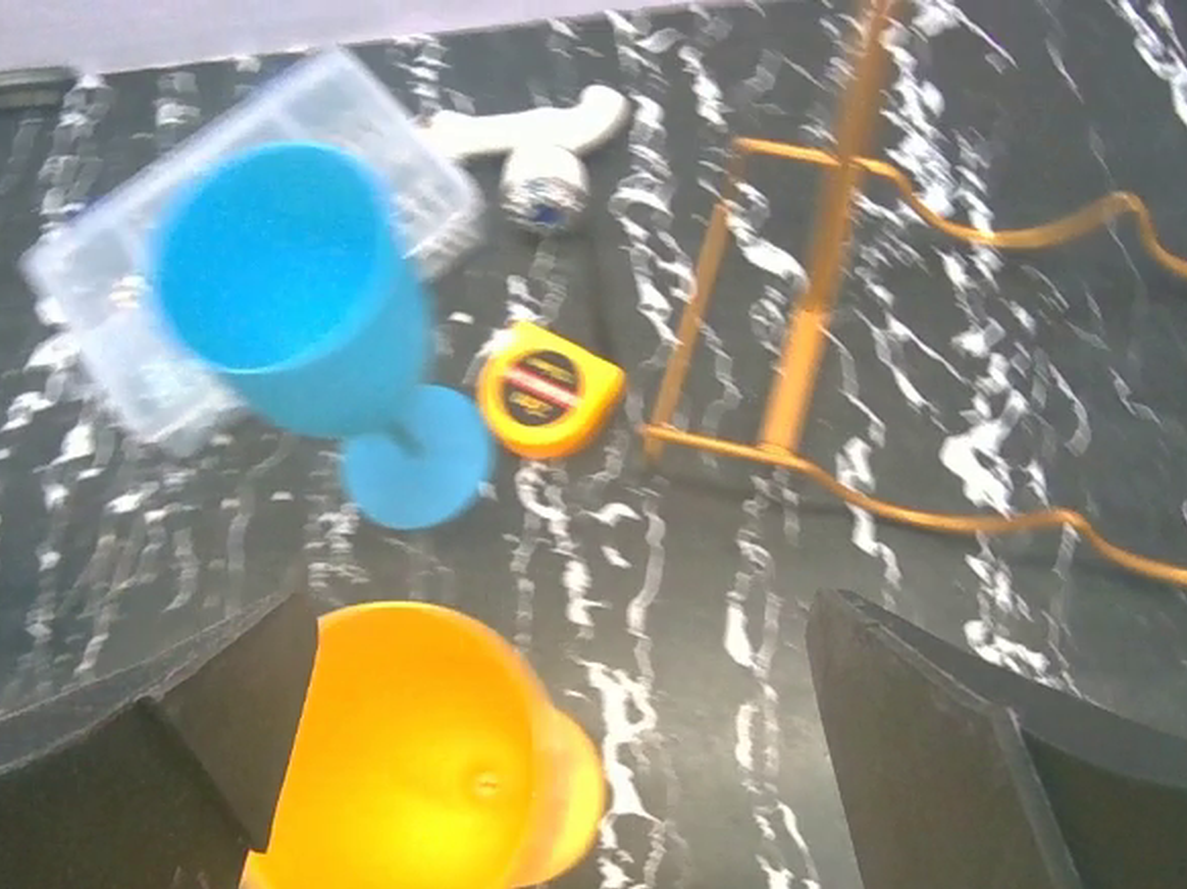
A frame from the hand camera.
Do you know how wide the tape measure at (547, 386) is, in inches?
roughly 2.4 inches
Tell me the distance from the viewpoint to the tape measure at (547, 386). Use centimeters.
roughly 40.8 centimeters
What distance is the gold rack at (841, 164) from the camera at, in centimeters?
roughly 29.6 centimeters
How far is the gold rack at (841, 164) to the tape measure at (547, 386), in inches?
roughly 6.4 inches
